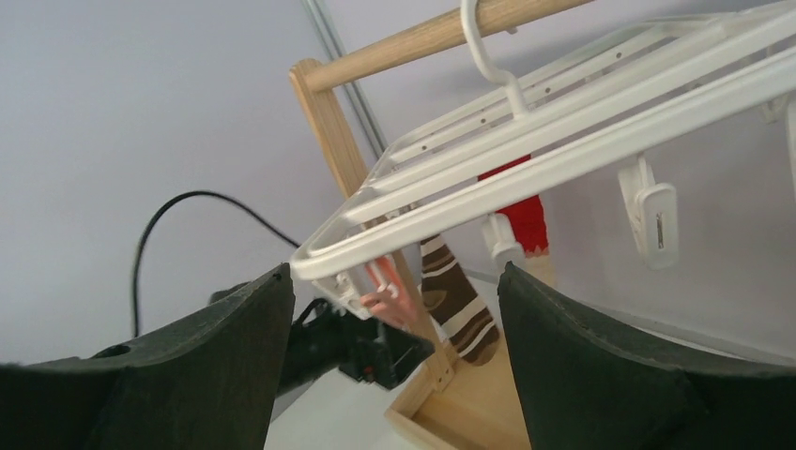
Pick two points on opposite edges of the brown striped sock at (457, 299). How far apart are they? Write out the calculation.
True span ≈ 7.0 cm
Endpoints: (432, 315), (474, 289)
Span in the image = √((474 - 432)² + (315 - 289)²) = 49 px
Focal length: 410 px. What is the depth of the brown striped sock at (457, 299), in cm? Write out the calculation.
Distance from the camera = focal length × true span / span in the image = 410 × 7.0 / 49 = 58.6 cm
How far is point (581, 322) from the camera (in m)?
0.09
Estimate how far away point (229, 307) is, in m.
0.10
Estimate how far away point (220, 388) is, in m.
0.09
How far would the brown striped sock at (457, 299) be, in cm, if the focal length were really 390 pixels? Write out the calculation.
Distance from the camera = focal length × true span / span in the image = 390 × 7.0 / 49 = 55.7 cm
